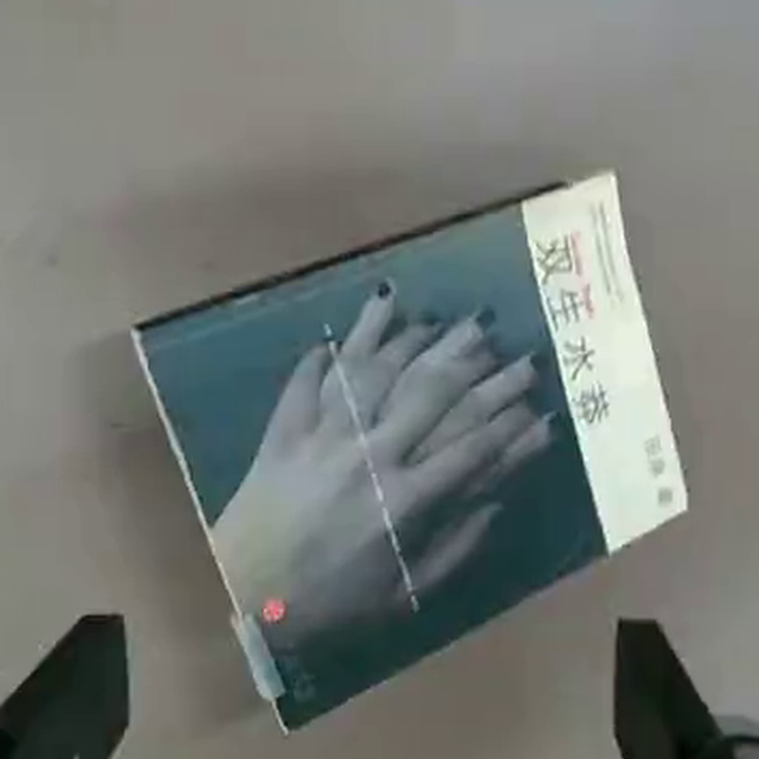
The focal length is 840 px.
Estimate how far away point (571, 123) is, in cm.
36.9
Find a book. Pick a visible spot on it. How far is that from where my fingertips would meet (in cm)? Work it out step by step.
Where the fingertips would meet: pixel (375, 631), depth ≈ 15.6 cm
Book: pixel (419, 425), depth ≈ 33.6 cm
Ahead = object depth − fingertip depth = 33.6 − 15.6 = 18.0 cm
Right of the fingertips ≈ 0.8 cm
Down from the fingertips ≈ -2.5 cm
Total distance = √(ahead² + right² + down²) = √(18.0² + 0.8² + (-2.5)²) = 18.2 cm
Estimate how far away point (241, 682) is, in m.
0.349
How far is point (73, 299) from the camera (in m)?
0.304
